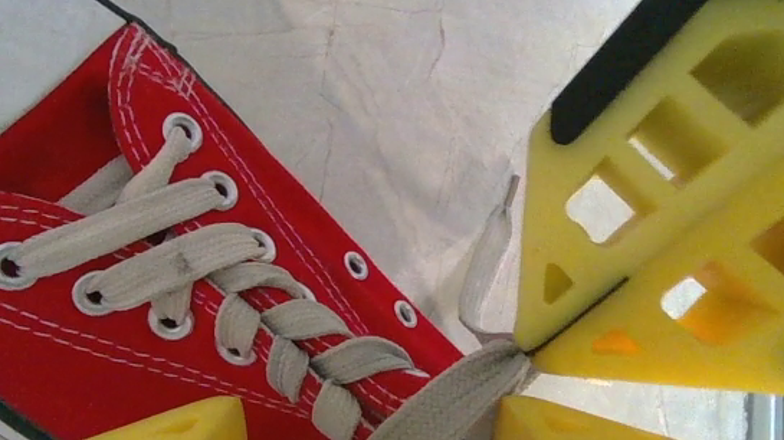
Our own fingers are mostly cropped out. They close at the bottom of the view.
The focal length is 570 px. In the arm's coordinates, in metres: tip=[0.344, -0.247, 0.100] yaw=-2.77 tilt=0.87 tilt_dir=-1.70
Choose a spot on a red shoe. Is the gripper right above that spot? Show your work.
Red shoe: at (15, 342)
Going straight down, the gripper lands at: (369, 428)
Offset right in the picture ≈ -0.054 m
Offset up in the picture ≈ 0.015 m
Picture right, in the arm's axes = (cos(yaw), sin(yaw)) = (cos(-2.77), sin(-2.77)) = (-0.932, -0.363)
Picture up, in the arm's axes = (-sin(yaw), cos(yaw)) = (0.363, -0.932)
Move = offset right × picture right + offset up × picture up = -0.054 × (-0.932, -0.363) + 0.015 × (0.363, -0.932) = (0.056, 0.006) m
Goal = tip + move = (0.344, -0.247) + (0.056, 0.006) = (0.400, -0.241) m
Distance to move = √(0.056² + 0.006²) = 0.056 m
Lined up (within 0.02 m)? 0.056 ≥ 0.02, so no
